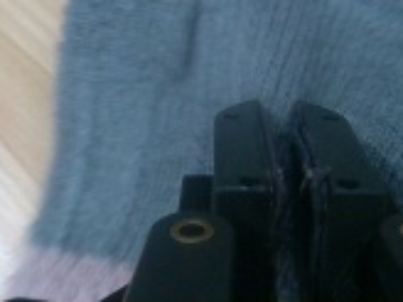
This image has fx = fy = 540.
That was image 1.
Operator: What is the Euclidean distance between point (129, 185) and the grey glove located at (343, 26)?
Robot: The distance separating point (129, 185) and the grey glove located at (343, 26) is roughly 4.9cm.
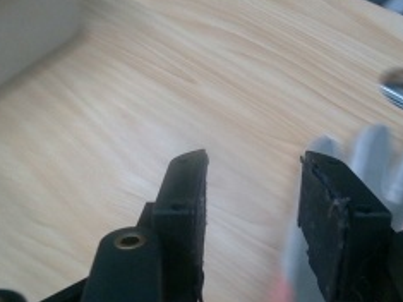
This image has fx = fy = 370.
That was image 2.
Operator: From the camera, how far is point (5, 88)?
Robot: From where the picture was taken, point (5, 88) is about 30.3cm away.
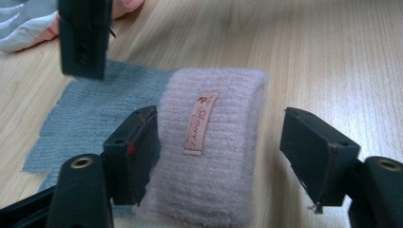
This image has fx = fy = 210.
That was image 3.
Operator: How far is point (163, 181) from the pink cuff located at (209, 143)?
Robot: The pink cuff located at (209, 143) lies at a distance from point (163, 181) of about 3.0cm.
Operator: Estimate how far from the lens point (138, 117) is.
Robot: From where the picture was taken, point (138, 117) is about 8.8cm away.
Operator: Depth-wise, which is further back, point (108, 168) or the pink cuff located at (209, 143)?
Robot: Between point (108, 168) and the pink cuff located at (209, 143), the object deeper in the scene is the pink cuff located at (209, 143).
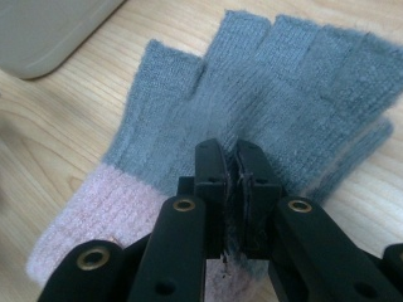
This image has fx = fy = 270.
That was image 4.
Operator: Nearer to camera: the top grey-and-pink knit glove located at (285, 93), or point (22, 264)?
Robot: The top grey-and-pink knit glove located at (285, 93) and point (22, 264) differ in depth, and the closer of them is the top grey-and-pink knit glove located at (285, 93).
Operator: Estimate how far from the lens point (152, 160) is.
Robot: In camera coordinates, point (152, 160) has a depth of 10.6cm.
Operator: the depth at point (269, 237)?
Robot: The camera sees point (269, 237) at a depth of 7.5cm.
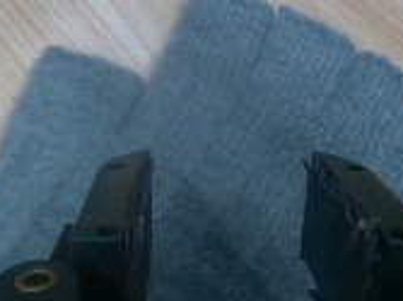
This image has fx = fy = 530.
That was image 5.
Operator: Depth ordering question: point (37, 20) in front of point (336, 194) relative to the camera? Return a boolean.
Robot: false
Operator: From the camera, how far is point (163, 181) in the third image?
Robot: The depth of point (163, 181) in the third image is 9.7cm.
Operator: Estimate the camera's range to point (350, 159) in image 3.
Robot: The distance from the camera to point (350, 159) in image 3 is 6.6cm.
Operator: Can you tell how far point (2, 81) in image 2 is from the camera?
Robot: Looking through the camera, point (2, 81) in image 2 is about 29.4cm away.
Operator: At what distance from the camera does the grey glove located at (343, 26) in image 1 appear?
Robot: The camera sees the grey glove located at (343, 26) in image 1 at a depth of 9.3cm.
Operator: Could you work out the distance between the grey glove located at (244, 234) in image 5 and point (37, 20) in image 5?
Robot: The grey glove located at (244, 234) in image 5 and point (37, 20) in image 5 sit about 8.9cm from each other.
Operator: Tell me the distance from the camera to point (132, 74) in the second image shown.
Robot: The picture puts point (132, 74) in the second image shown at a depth of 31.0cm.
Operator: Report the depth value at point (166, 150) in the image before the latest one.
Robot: Looking through the camera, point (166, 150) in the image before the latest one is about 10.5cm away.
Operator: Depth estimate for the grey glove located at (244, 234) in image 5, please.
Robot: The scene depth at the grey glove located at (244, 234) in image 5 is 10.5cm.
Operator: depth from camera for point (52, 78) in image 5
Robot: By my estimate, point (52, 78) in image 5 is 13.5cm from the camera.
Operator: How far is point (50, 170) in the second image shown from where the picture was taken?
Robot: Point (50, 170) in the second image shown is at a depth of 26.0cm.
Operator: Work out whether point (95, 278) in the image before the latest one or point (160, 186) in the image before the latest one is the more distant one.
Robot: Of point (95, 278) in the image before the latest one and point (160, 186) in the image before the latest one, the one farther from the camera is point (160, 186) in the image before the latest one.
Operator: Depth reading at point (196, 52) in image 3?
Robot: Point (196, 52) in image 3 is at a depth of 17.1cm.
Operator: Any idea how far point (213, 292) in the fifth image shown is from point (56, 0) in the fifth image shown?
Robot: The 3D distance between point (213, 292) in the fifth image shown and point (56, 0) in the fifth image shown comes to 9.8cm.
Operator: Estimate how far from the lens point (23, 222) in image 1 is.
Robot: Point (23, 222) in image 1 lies at roughly 13.0cm from the camera.
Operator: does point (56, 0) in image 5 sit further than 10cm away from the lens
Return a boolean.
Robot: true
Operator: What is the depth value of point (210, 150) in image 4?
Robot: Relative to the camera, point (210, 150) in image 4 sits at a depth of 8.9cm.
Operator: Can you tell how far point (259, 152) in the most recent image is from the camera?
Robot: Point (259, 152) in the most recent image appears at a camera distance of 11.5cm.
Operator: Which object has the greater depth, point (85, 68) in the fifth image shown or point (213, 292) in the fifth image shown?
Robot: Depth comparison of point (85, 68) in the fifth image shown and point (213, 292) in the fifth image shown: the farther is point (85, 68) in the fifth image shown.
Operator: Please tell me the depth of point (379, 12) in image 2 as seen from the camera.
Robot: Relative to the camera, point (379, 12) in image 2 sits at a depth of 34.8cm.
